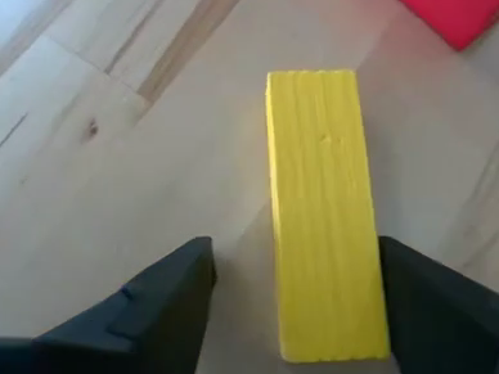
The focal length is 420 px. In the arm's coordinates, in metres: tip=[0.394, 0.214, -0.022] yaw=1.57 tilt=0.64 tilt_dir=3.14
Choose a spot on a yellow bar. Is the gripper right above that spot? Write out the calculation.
Yellow bar: at (324, 210)
Where the gripper would land: (298, 259)
Error right in the image: about 0.004 m
Error up in the image: about 0.008 m
Image right, in the arm's axes = (cos(yaw), sin(yaw)) = (cos(1.57), sin(1.57)) = (0.001, 1.000)
Image up, in the arm's axes = (-sin(yaw), cos(yaw)) = (-1.000, 0.001)
Move = error right * image right + error up * image up = 0.004 * (0.001, 1.000) + 0.008 * (-1.000, 0.001) = (-0.008, 0.004) m
Goal = tip + move = (0.394, 0.214) + (-0.008, 0.004) = (0.386, 0.218) m
Distance to move = sqrt((-0.008)^2 + 0.004^2) = 0.009 m
Lined up (within 0.02 m)? 0.009 < 0.02, so yes
